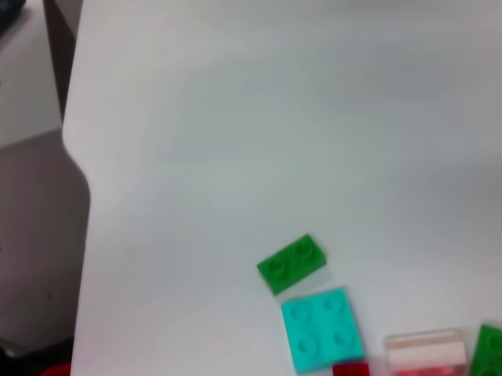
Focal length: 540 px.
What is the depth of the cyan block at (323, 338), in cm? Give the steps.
True size ≈ 3.2 cm
Endpoints: (312, 295), (330, 364)
Size in pixels = √((330 − 312)² + (364 − 295)²) = 71 px
Distance from the camera = focal length × true size / size in pixels = 540 × 3.2 / 71 = 24.3 cm
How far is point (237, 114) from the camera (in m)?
0.344
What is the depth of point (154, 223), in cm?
30.4
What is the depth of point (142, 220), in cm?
30.6
